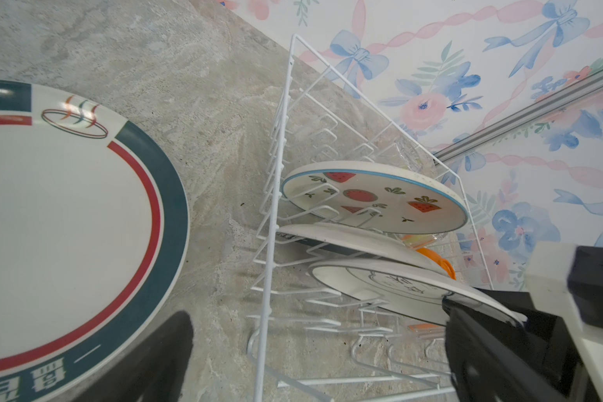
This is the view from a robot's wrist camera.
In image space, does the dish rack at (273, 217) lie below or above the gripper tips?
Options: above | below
above
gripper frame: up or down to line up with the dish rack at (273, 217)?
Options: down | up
down
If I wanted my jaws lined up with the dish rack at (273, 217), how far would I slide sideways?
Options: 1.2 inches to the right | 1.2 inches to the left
1.2 inches to the left
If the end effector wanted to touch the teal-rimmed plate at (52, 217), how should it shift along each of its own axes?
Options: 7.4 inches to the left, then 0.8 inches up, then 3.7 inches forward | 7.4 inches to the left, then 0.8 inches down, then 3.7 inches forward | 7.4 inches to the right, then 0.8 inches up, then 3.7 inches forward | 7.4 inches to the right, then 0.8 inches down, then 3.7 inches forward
7.4 inches to the left, then 0.8 inches down, then 3.7 inches forward
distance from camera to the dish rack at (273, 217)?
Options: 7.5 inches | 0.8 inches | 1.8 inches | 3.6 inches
7.5 inches
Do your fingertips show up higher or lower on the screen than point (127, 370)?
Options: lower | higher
higher
